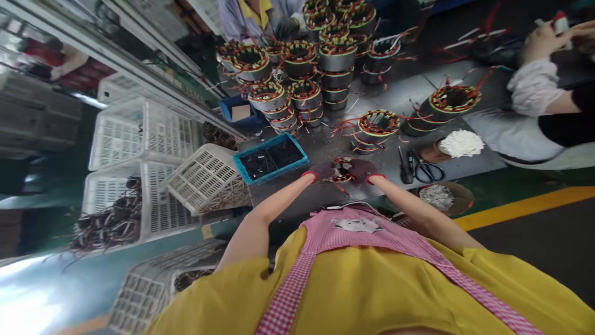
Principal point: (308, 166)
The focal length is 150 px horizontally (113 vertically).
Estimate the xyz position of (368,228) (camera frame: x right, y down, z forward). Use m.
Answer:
(0.131, 0.180, 0.317)

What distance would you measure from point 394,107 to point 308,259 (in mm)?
809

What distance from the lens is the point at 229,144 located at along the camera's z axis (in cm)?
119.6

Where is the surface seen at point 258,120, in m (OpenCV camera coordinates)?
(-0.229, -0.275, 0.661)

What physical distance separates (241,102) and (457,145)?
34.64 inches

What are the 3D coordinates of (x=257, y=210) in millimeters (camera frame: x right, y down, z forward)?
(-122, 138, 345)

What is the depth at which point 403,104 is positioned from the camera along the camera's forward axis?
2.151ft

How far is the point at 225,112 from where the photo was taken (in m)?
0.673

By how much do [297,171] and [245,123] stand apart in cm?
36.4

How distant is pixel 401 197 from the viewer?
36.5 cm

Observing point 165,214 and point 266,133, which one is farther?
point 165,214

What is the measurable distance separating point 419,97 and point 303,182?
28.22 inches

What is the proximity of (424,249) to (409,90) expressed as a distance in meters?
0.807

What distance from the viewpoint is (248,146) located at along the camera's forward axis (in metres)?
0.748

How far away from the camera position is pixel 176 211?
0.964 meters

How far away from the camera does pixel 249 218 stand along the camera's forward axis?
321 mm

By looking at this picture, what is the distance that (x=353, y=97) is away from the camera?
0.703m

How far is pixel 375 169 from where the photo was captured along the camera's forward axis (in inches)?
19.16

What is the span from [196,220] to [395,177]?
4.361 ft

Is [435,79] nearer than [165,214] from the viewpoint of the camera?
Yes
